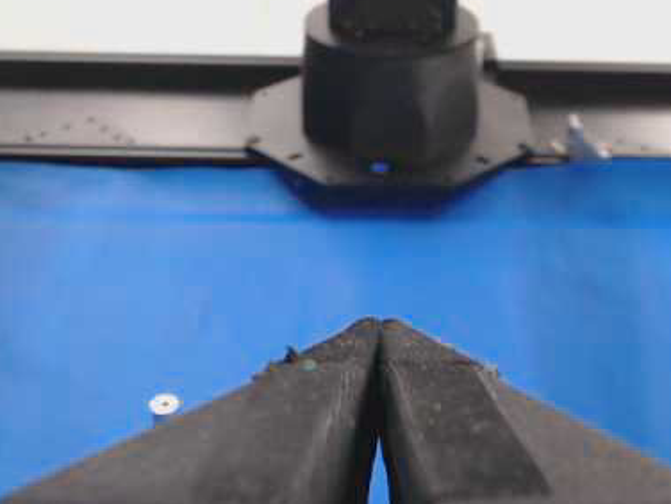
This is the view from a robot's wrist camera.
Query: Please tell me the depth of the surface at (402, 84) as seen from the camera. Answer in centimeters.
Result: 67.4 centimeters
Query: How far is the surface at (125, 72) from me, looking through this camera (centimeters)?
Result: 83.6 centimeters
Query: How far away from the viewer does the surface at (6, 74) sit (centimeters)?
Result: 83.9 centimeters
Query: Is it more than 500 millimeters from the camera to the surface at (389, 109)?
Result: yes
